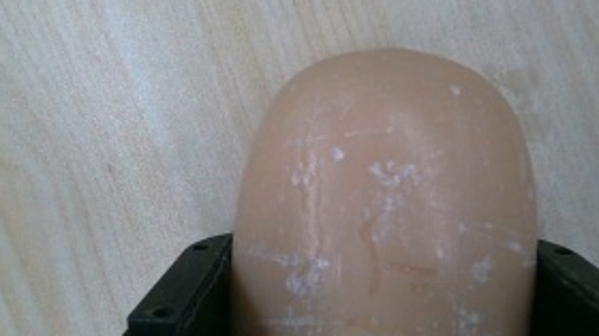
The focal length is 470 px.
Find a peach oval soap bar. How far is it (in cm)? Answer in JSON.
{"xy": [388, 223], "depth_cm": 6.8}
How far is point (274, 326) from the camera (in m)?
0.07
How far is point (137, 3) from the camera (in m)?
0.10
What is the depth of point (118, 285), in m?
0.11
